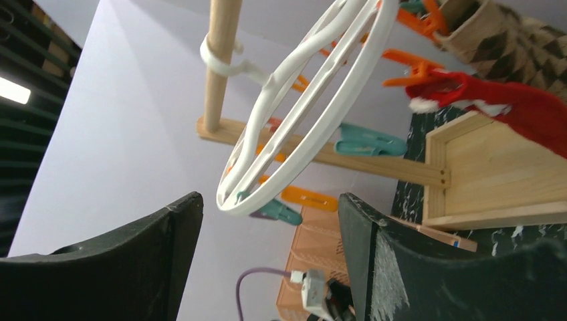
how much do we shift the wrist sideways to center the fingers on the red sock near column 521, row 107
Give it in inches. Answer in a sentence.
For the fingers to line up with the red sock near column 521, row 107, the hand should shift 10 in to the right.
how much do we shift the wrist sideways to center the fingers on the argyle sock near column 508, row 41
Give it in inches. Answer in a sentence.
For the fingers to line up with the argyle sock near column 508, row 41, the hand should shift 9 in to the right.
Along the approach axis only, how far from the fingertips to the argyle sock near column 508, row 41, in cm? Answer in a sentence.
The fingertips would draw even with the argyle sock near column 508, row 41 after a forward move of 19 cm.
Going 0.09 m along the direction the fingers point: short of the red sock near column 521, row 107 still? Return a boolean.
true
